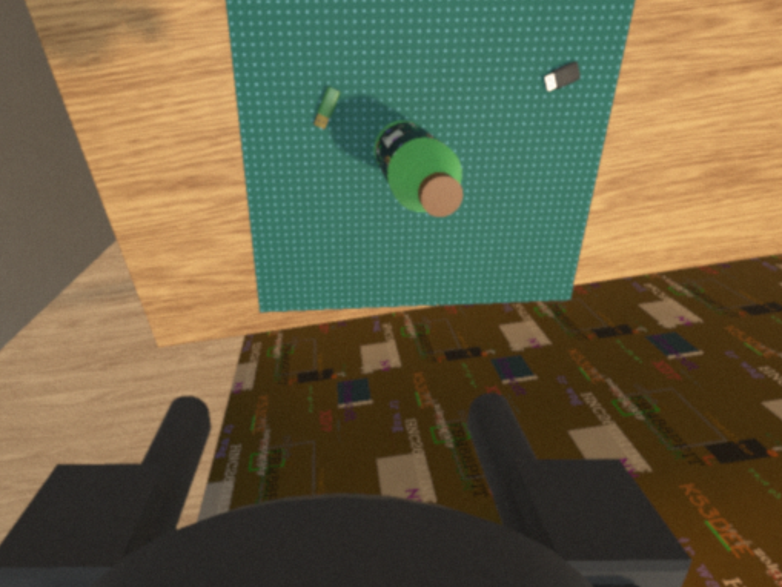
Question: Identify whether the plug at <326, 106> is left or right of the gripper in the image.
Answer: left

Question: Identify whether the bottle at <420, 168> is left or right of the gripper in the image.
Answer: right

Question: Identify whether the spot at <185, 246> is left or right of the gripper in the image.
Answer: left

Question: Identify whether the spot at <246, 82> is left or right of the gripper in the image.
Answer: left

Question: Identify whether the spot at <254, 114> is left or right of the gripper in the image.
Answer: left

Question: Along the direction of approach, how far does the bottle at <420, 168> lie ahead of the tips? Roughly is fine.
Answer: 0.26 metres

